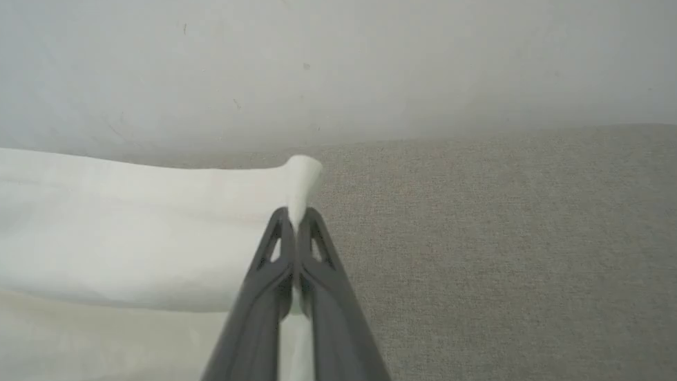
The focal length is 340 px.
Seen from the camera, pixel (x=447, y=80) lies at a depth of 45.4 cm.
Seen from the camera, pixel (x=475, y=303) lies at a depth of 25.2 cm.
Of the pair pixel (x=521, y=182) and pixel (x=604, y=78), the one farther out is pixel (x=604, y=78).
